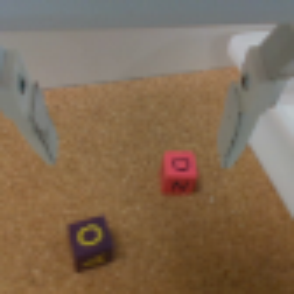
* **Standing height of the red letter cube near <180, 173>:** 0.037 metres.
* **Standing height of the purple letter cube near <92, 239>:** 0.037 metres.
